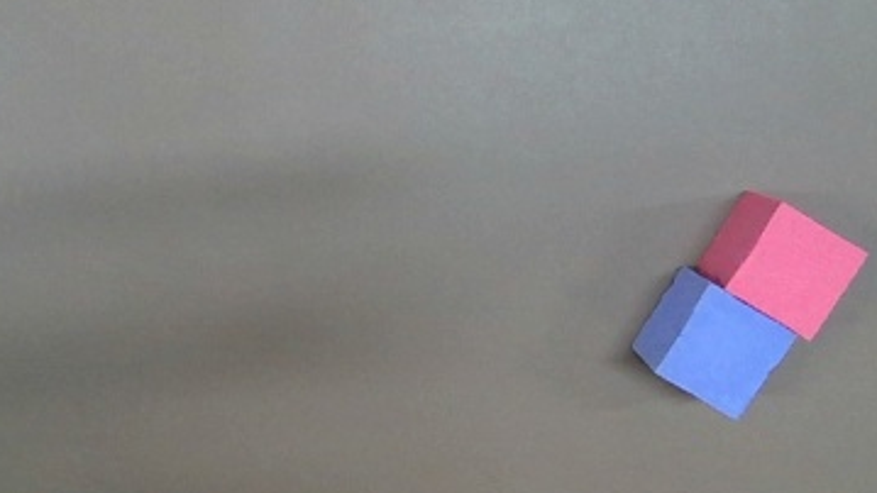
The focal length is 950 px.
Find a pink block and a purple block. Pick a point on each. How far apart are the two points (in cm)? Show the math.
Pink block: at (773, 255), depth ≈ 53.4 cm
Purple block: at (707, 340), depth ≈ 53.9 cm
Difference across the image ≈ 6.1 cm
Depth difference = 53.9 − 53.4 = 0.5 cm
Straight-line distance = √(difference across the image² + depth difference²) = √(6.1² + 0.5²) = 6.1 cm
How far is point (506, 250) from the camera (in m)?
0.597
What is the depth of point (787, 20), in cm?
56.8
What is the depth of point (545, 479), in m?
0.618
